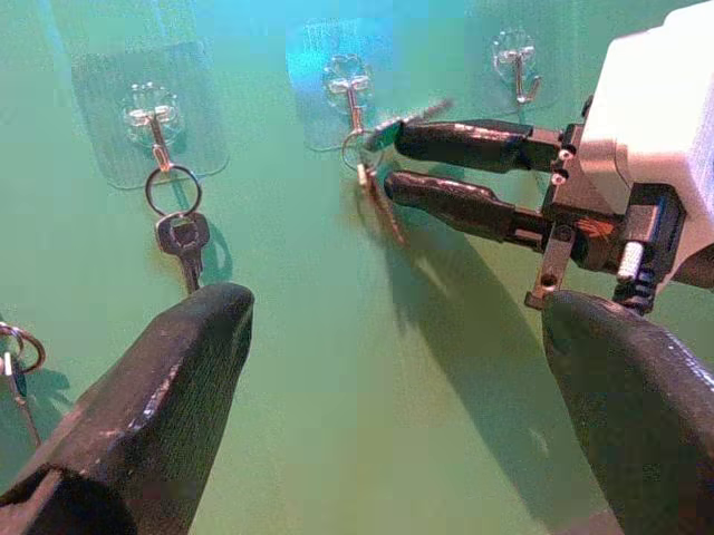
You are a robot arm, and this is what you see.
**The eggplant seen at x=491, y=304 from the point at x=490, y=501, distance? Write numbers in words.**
Not found.

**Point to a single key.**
x=183, y=241

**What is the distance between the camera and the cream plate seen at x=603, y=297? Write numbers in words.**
No cream plate visible.

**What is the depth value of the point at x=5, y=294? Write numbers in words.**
Nineteen centimetres.

